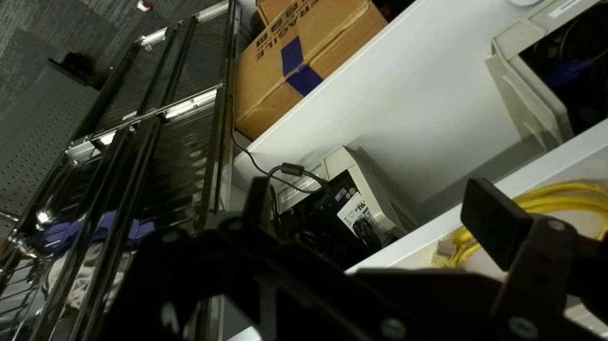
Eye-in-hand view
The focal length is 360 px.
What's the distance from my viewpoint to point <547, 235>? No need to be exact. Approximately 4 inches
Need depth of point <392, 174> from the camera. No need to be exact. Approximately 27 inches
Judging by depth only, is point <584, 214> nearer to the viewer than point <333, 36>? Reply YES or NO. YES
is point <425, 54> more distant from the lens than point <390, 185>
Reply YES or NO. NO
How far does point <500, 262> lie from the point of view of this shot? No need to be exact. Approximately 5 inches
